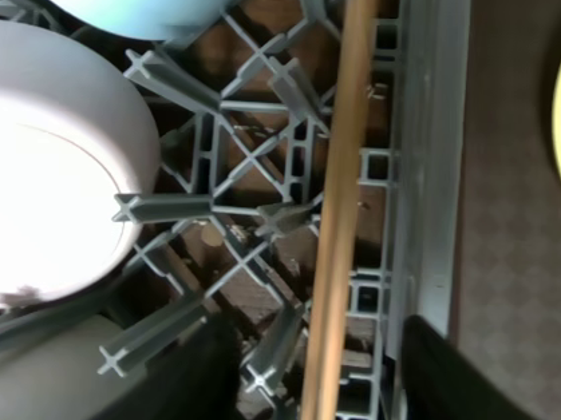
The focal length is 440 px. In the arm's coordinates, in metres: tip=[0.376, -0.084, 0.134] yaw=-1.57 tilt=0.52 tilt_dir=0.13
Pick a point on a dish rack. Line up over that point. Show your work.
Dish rack: pixel (401, 286)
Going straight down, the gripper lands at: (335, 259)
Offset right in the image ≈ 0.029 m
Offset up in the image ≈ -0.005 m
Image right, in the arm's axes = (cos(yaw), sin(yaw)) = (cos(-1.57), sin(-1.57)) = (0.001, -1.000)
Image up, in the arm's axes = (-sin(yaw), cos(yaw)) = (1.000, 0.001)
Move = offset right × image right + offset up × image up = 0.029 × (0.001, -1.000) + (-0.005) × (1.000, 0.001) = (-0.005, -0.029) m
Goal = tip + move = (0.376, -0.084) + (-0.005, -0.029) = (0.371, -0.113) m
Distance to move = √((-0.005)² + (-0.029)²) = 0.029 m
Lined up before moving (within 0.02 m)? 0.029 ≥ 0.02, so no
